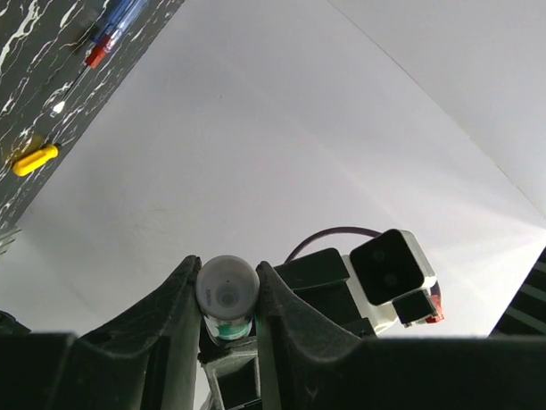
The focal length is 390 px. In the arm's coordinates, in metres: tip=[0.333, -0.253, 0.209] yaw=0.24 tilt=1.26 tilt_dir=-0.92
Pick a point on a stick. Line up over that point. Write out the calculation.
Stick: pixel (226, 288)
Spot straight below the gripper: left of the image
Gap right in the image ≈ 0.006 m
Gap up in the image ≈ 0.030 m
Image right, in the arm's axes = (cos(yaw), sin(yaw)) = (cos(0.24), sin(0.24)) = (0.971, 0.238)
Image up, in the arm's axes = (-sin(yaw), cos(yaw)) = (-0.238, 0.971)
Move = gap right * image right + gap up * image up = 0.006 * (0.971, 0.238) + 0.030 * (-0.238, 0.971) = (-0.001, 0.031) m
Target = tip + move = (0.333, -0.253) + (-0.001, 0.031) = (0.332, -0.222) m
Distance to move = sqrt((-0.001)^2 + 0.031^2) = 0.031 m
Lined up already (within 0.02 m)? 0.031 >= 0.02, so no
